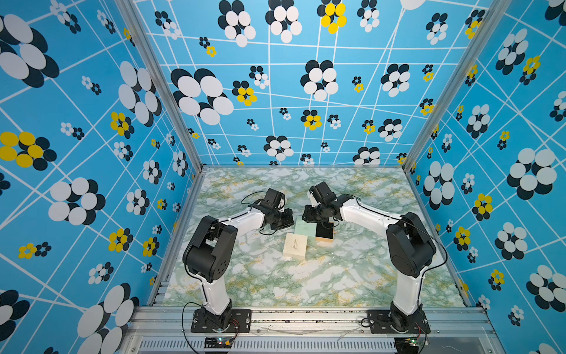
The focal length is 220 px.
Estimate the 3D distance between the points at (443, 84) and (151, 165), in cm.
124.3
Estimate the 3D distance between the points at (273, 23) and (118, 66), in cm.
52.8
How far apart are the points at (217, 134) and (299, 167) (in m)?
0.47
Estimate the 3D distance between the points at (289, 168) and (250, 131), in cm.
29.3
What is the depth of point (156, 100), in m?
0.89
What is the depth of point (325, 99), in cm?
97.3
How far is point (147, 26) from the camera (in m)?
0.75
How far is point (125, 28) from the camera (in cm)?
71.6
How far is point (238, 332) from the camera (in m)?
0.73
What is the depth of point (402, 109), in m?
0.99
